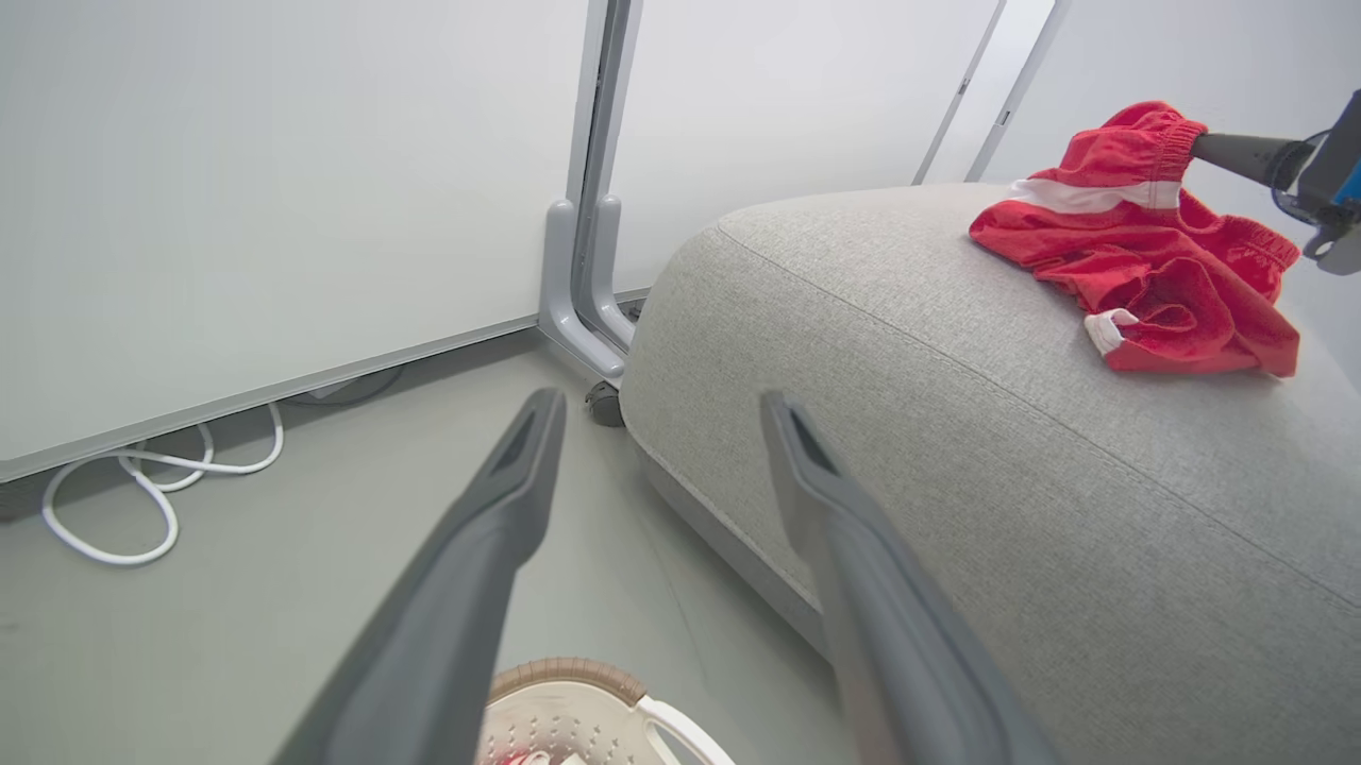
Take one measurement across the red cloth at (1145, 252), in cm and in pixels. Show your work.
Actual size ≈ 18.0 cm
Endpoints: (1066, 153), (1237, 368)
Size in the image = √((1237 − 1066)² + (368 − 153)²) = 275 px
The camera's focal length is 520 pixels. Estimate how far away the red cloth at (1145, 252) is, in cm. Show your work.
Depth = focal length × actual size / size in the image = 520 × 18.0 / 275 = 34.0 cm
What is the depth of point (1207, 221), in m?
0.361
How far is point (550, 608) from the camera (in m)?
0.483
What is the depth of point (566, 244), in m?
0.695
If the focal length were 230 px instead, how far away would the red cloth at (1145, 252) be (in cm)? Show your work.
Depth = focal length × actual size / size in the image = 230 × 18.0 / 275 = 15.1 cm
